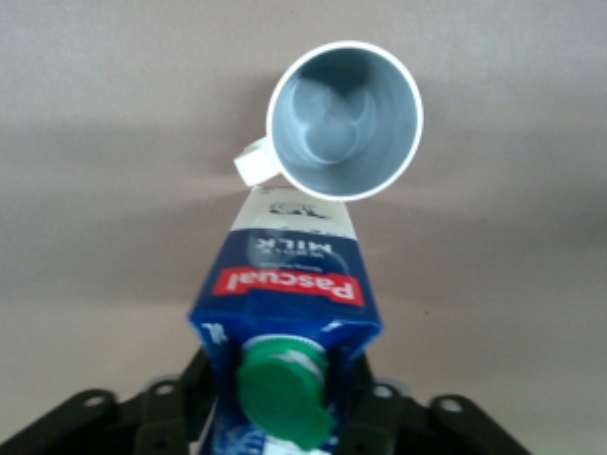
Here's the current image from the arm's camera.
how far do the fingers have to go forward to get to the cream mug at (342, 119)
Around 130 millimeters forward.
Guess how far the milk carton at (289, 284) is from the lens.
The milk carton at (289, 284) sits about 137 millimeters away.
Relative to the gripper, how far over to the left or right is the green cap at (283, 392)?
3 millimeters to the right, approximately.
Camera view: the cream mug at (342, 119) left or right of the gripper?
I'd say right.
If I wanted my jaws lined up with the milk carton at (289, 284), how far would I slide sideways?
About 4 millimeters to the right.
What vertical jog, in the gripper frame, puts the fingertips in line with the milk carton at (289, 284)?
About 45 millimeters up.
